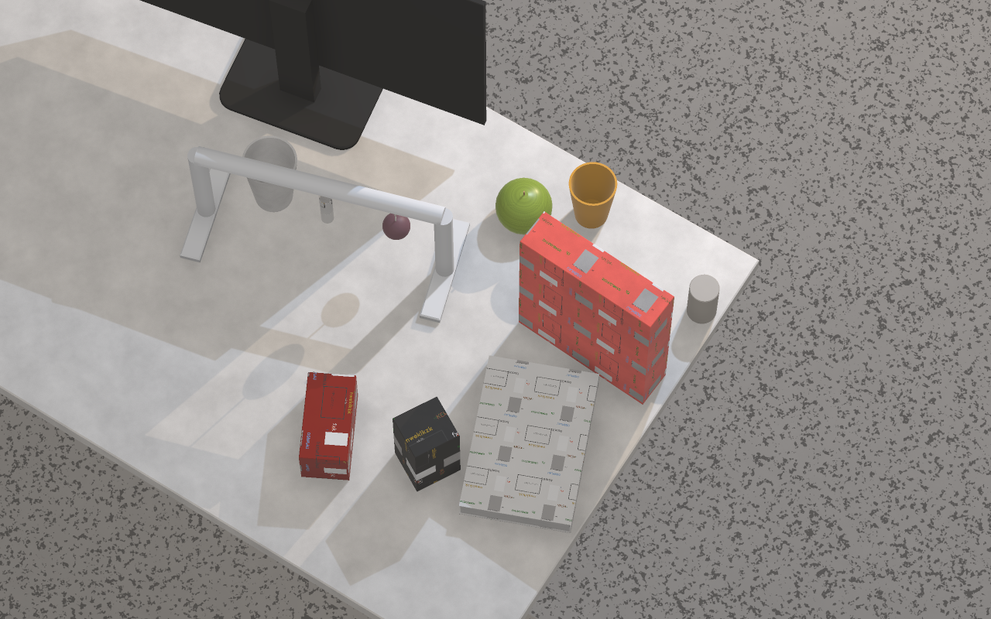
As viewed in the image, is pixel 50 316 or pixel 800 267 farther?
pixel 800 267

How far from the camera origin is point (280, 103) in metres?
5.124

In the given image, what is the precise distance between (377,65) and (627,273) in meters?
0.533

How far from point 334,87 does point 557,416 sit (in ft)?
2.039

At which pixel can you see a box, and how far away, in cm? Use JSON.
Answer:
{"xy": [594, 307], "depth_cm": 476.3}

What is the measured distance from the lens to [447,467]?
4.866m

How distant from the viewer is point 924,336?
5757mm

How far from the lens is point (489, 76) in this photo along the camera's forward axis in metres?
5.954

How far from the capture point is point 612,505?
563.6 centimetres

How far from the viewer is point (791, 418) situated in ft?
18.692

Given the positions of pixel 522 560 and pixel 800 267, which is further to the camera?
pixel 800 267

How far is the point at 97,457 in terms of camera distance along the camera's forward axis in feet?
18.602

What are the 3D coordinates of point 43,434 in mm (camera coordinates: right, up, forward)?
(-734, -203, 5687)

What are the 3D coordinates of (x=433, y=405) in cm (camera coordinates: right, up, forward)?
(-8.5, -13.1, 480.0)

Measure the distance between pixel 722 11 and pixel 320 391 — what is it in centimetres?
144.5

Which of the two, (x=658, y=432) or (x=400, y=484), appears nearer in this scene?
(x=400, y=484)

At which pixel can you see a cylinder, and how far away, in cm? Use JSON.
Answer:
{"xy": [703, 299], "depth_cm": 492.2}

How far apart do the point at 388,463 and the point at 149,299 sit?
42.6 centimetres

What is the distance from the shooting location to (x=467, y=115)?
502.5 cm
